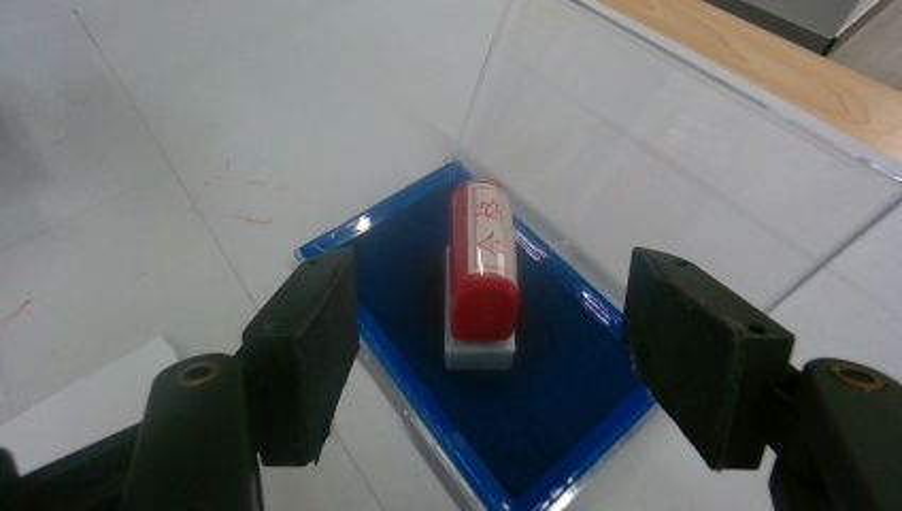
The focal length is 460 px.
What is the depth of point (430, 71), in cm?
28.4
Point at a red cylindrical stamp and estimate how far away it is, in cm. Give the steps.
Pixel: (483, 245)
Endpoints: (480, 179), (487, 339)
Apparent size = √((487 − 480)² + (339 − 179)²) = 160 px
True size ≈ 5.0 cm
Distance from the camera = focal length × true size ÷ apparent size = 460 × 5.0 ÷ 160 = 14.4 cm
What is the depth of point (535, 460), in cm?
14.8
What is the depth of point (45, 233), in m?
0.218
